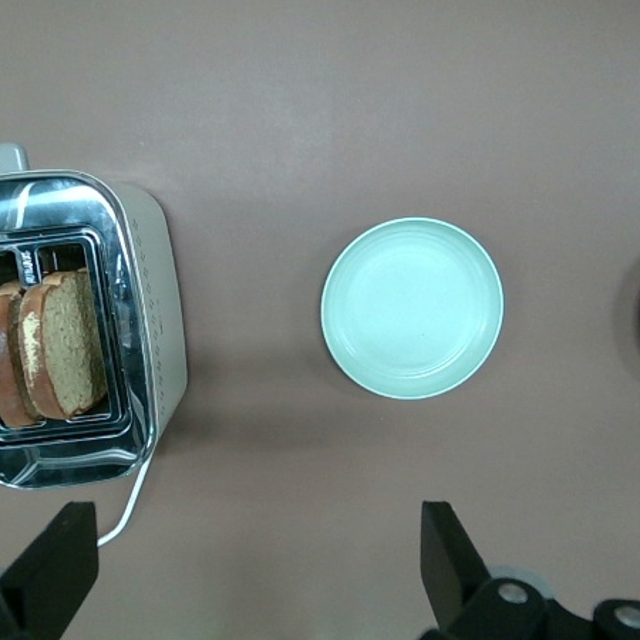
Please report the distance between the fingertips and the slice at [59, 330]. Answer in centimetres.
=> The slice at [59, 330] lies roughly 28.8 centimetres from the fingertips.
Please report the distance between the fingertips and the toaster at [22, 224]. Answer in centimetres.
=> The toaster at [22, 224] lies roughly 33.3 centimetres from the fingertips.
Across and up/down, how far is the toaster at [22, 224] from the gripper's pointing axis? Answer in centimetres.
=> To center the toaster at [22, 224] on the tool axis, the gripper moves 19.3 centimetres left and 10.1 centimetres up.
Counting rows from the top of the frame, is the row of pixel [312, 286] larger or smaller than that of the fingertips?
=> The row number is smaller for pixel [312, 286].
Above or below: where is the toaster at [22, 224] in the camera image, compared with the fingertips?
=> The toaster at [22, 224] appears above the fingertips in the camera image.
